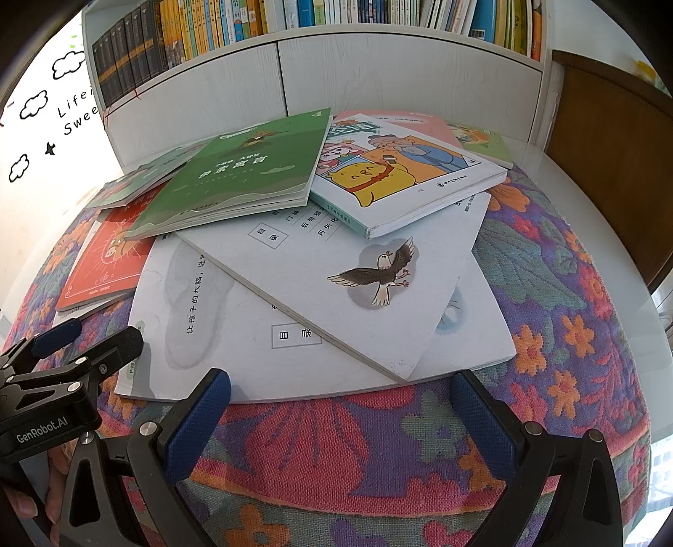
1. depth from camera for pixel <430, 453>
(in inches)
It's about 3.4 inches away.
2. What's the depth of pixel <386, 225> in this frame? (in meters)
Pixel <386, 225> sits about 0.116 meters away.
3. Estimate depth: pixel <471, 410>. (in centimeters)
8.0 centimeters.
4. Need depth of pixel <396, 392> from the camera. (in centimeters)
Somewhere near 10.2 centimeters.
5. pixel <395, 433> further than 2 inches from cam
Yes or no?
Yes.
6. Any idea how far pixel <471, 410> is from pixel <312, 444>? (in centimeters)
Around 6.3 centimeters.
